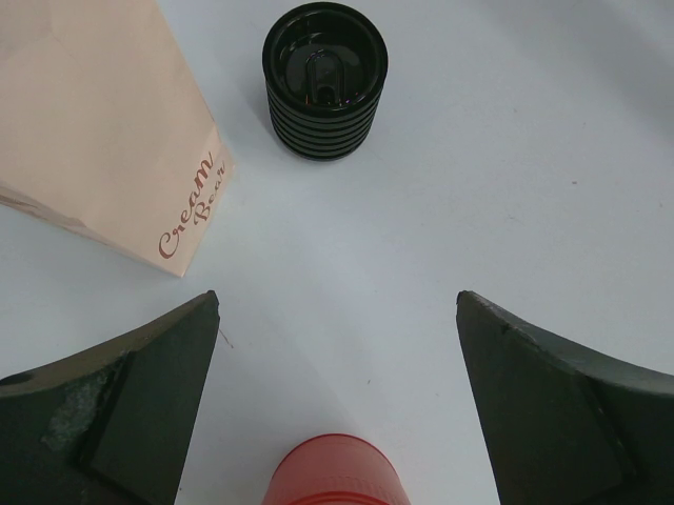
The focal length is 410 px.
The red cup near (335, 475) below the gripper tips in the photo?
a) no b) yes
b

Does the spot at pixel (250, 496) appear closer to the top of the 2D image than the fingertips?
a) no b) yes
a

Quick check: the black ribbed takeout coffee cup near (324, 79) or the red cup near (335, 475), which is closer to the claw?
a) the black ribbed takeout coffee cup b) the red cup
b

